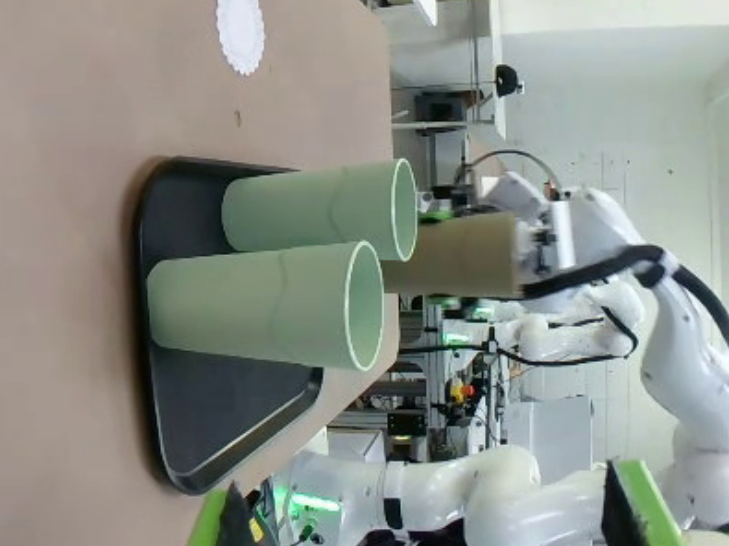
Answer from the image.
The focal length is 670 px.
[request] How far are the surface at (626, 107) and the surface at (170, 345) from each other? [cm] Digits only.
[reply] 492.0
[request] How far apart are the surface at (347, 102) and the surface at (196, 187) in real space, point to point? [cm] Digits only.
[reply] 42.4
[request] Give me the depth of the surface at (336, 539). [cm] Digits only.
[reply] 102.0
